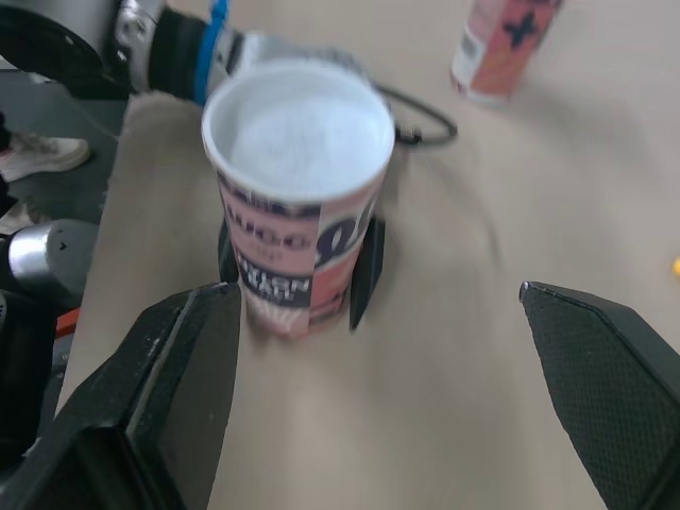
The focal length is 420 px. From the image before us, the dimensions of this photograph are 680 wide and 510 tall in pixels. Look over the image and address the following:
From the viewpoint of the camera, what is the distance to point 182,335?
0.07 m

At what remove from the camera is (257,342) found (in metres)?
0.25

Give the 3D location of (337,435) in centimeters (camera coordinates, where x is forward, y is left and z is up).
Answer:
(22.5, 0.2, -9.6)

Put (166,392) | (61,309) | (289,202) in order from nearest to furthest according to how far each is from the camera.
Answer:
1. (166,392)
2. (289,202)
3. (61,309)

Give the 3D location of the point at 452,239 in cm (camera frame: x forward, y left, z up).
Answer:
(29.8, -8.0, 1.4)

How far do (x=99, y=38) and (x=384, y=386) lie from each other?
0.26 meters

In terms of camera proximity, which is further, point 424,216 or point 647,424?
point 424,216

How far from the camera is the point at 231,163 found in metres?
0.14

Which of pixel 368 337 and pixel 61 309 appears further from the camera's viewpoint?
pixel 61 309

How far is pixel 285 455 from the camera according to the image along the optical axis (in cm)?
21.8

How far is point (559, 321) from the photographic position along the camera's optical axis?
3.36 inches

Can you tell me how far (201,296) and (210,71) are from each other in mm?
228

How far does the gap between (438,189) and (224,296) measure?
0.26m

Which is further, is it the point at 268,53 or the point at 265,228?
the point at 268,53

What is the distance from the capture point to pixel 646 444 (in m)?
0.06

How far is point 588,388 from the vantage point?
0.246ft

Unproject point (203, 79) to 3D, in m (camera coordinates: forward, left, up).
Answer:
(0.262, 0.087, 0.114)

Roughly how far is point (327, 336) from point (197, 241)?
10.8 centimetres

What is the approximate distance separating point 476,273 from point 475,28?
202 mm

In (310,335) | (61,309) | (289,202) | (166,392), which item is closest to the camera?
(166,392)

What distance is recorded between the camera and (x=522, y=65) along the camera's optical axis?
0.35 m

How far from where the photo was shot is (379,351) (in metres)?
0.25

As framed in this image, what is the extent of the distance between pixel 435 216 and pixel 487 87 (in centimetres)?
15.1
